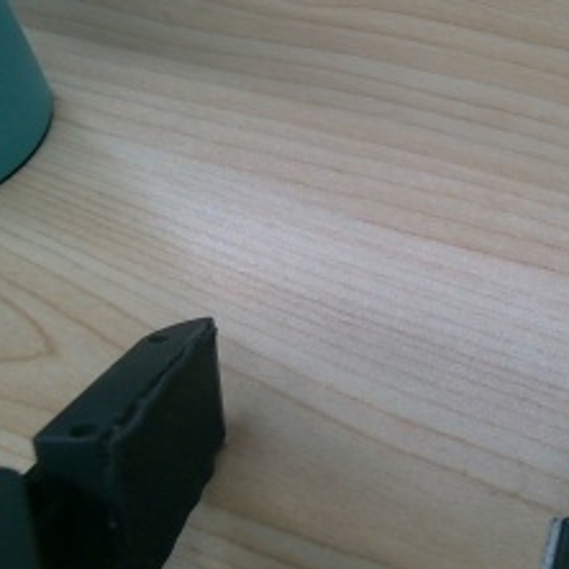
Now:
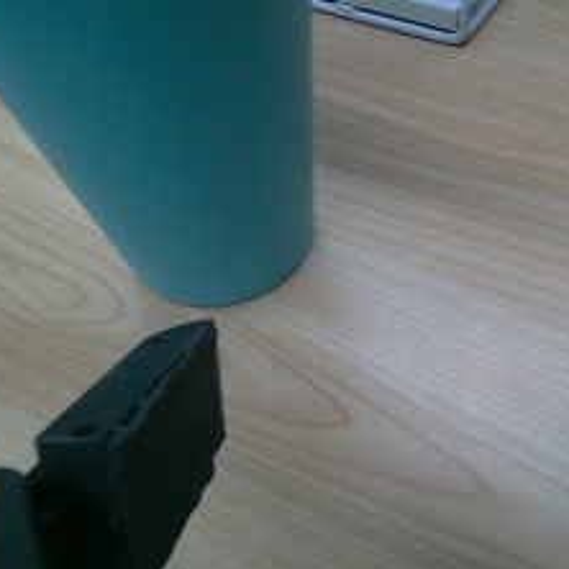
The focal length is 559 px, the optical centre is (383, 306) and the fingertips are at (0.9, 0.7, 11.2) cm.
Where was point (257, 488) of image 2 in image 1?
out of view
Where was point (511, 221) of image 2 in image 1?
[309, 91]
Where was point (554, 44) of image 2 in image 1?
out of view
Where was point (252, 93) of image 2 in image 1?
out of view
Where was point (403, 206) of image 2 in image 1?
[175, 82]
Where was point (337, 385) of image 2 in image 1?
[47, 308]
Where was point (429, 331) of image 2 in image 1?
[179, 231]
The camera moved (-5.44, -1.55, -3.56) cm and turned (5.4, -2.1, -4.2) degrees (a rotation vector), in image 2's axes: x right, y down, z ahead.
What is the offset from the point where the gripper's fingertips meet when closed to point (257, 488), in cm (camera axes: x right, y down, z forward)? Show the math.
Same point in image 1: out of view, so can't triangulate
Depth ≈ 13.9 cm
Right of the camera = (x − centre x) × depth ÷ focal length = (257 − 383) × 13.9 ÷ 559 = -3.1 cm
Down from the camera = (y − centre y) × depth ÷ focal length = (488 − 306) × 13.9 ÷ 559 = 4.5 cm
Offset = (right, down, depth) − fingertips = (-3.1, 4.5, 13.9) − (0.9, 0.7, 11.2) = (-4.0, 3.8, 2.7) cm
Between the fingers? no
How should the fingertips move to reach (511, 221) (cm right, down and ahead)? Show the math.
Same point in image 1: (309, 91)
Lens distortion: small
Corrected for the turn = (309, 91) rotated by (-5.4, 2.1, 4.2) degrees = (345, 146)
Shift in x = 345 − 511 = -166 px
Pixels from centre = 345 − 383 = -38 px
Depth = (focal length × move right − pixels from centre × move ahead) ÷ shift = (559 × (-5.44) − (-38) × (-3.56)) ÷ (-166) = (-3040.96 − 135.28) ÷ (-166) = -3176.24 ÷ (-166) = 19.1 cm
Right of the camera = (x − centre x) × depth ÷ focal length = (511 − 383) × 19.1 ÷ 559 = 4.4 cm
Down from the camera = (y − centre y) × depth ÷ focal length = (221 − 306) × 19.1 ÷ 559 = -2.9 cm
Offset = (right, down, depth) − fingertips = (4.4, -2.9, 19.1) − (0.9, 0.7, 11.2) = (3.5, -3.6, 7.9) cm
Between the fingers? no
